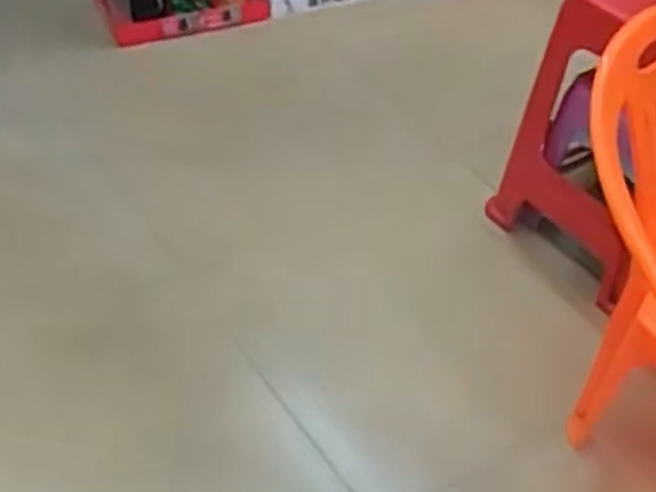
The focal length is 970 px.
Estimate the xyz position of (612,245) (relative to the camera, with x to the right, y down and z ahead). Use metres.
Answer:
(0.481, -0.001, 1.619)

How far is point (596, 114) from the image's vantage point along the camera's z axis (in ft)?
3.952

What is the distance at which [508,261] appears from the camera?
1.708 meters

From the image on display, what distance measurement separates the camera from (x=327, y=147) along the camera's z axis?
68.22 inches

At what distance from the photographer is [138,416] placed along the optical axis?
4.682 feet

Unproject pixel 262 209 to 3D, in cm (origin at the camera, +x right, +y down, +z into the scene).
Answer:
(-11.7, -6.6, 177.8)

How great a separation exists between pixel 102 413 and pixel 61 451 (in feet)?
0.252

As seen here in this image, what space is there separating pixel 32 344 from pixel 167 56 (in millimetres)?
665

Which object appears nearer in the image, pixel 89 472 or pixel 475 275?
pixel 89 472

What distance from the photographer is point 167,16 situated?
2042 mm

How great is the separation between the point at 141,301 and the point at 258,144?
0.366 meters

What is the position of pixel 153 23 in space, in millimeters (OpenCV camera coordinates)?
(-356, -454, 2034)

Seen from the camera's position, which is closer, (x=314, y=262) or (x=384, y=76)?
(x=384, y=76)

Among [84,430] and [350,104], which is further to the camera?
[350,104]

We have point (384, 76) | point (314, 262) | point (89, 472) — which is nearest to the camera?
point (89, 472)

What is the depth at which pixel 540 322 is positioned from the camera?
1.685m

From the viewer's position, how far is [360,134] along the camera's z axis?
1.707 meters

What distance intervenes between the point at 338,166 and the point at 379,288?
234 mm

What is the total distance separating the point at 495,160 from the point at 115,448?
0.791 metres

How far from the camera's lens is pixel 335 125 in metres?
1.704

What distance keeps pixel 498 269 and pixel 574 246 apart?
0.141m

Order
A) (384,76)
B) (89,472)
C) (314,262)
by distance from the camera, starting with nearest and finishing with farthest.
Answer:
(89,472) < (384,76) < (314,262)

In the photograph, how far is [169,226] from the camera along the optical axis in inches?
69.75
